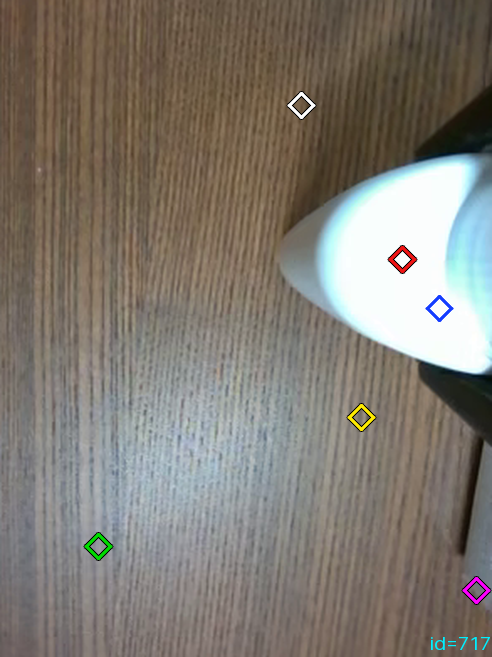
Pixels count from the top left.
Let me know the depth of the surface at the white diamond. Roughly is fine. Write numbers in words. sixteen centimetres
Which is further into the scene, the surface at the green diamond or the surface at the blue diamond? the surface at the green diamond
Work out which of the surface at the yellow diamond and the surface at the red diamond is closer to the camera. the surface at the red diamond
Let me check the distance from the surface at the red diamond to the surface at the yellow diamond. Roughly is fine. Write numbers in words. eleven centimetres
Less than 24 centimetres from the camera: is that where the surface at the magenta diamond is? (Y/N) Y
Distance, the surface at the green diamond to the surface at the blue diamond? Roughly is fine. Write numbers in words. fifteen centimetres
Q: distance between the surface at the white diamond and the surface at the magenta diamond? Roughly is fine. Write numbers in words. sixteen centimetres
